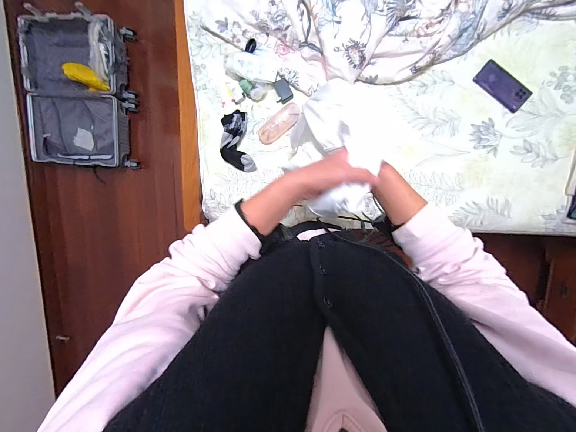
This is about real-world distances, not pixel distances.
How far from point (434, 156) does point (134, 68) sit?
1666mm

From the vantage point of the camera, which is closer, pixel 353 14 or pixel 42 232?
pixel 353 14

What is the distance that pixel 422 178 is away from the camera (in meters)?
0.82

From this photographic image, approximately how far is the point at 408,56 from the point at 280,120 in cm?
42.6

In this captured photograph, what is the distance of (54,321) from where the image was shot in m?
1.81

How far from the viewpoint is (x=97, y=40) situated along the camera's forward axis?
1365mm

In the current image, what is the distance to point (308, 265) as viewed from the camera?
0.32 m

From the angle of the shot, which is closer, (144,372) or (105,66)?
(144,372)

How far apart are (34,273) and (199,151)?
1.79 metres

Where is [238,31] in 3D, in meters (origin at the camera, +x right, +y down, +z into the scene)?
(-0.155, -0.584, 0.778)

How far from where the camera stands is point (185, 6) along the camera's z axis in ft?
2.69

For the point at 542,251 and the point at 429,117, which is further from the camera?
the point at 542,251

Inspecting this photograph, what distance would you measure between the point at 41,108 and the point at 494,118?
2.29 meters

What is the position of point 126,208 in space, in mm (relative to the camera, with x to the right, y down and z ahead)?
(-1029, -51, 1570)

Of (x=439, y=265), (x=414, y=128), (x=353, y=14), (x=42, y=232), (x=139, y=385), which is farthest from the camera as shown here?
(x=42, y=232)

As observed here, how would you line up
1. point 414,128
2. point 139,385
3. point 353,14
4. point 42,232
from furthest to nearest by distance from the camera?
point 42,232, point 414,128, point 353,14, point 139,385

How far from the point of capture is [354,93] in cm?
78.5

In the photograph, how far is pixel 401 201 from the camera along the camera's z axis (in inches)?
14.53

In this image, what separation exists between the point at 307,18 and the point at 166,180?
1244mm

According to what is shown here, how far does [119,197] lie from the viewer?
1.59 metres

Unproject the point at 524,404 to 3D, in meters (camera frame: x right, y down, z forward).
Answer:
(0.149, 0.119, 0.155)

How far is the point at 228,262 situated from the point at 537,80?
3.643 ft

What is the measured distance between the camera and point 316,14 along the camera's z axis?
0.68 meters
